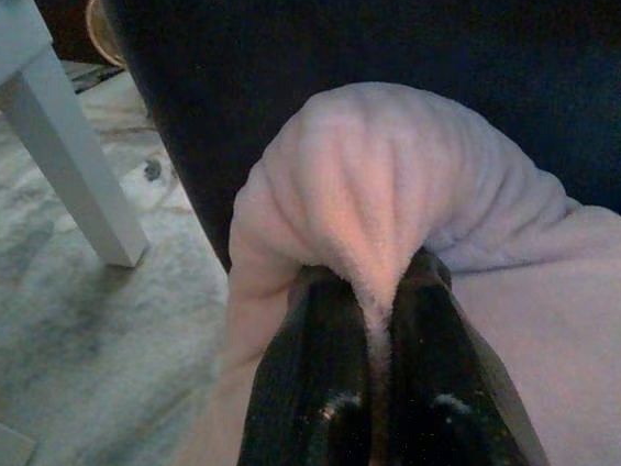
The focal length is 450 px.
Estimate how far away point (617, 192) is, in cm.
19.1
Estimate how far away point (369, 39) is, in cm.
15.7
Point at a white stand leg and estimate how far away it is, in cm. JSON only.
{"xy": [39, 102], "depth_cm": 43.5}
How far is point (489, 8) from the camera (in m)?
0.139
